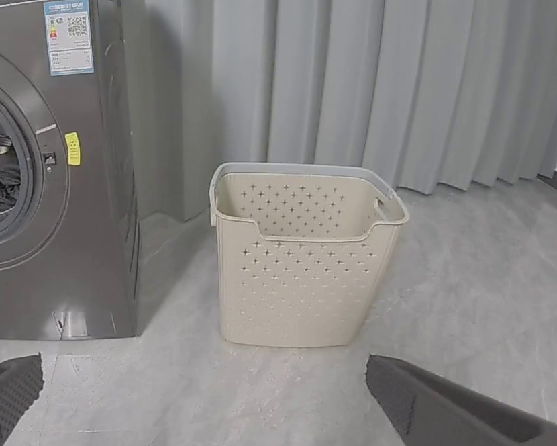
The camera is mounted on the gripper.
The surface at (416,214) has a depth from the camera of 140.9 cm.
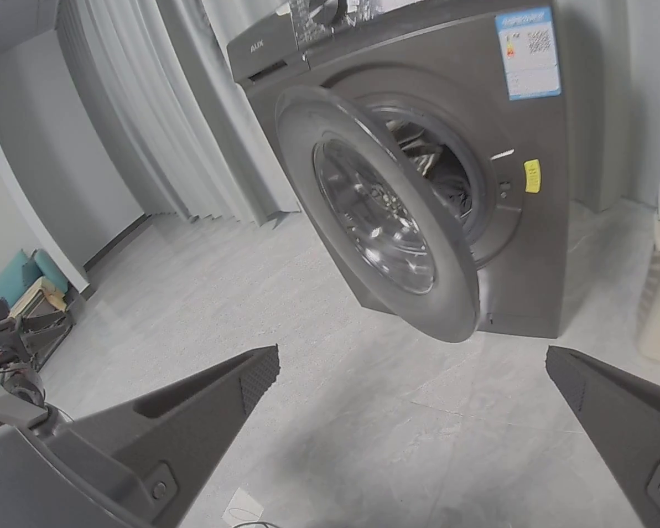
The surface at (503,200) has a depth from the camera of 39.7 cm.
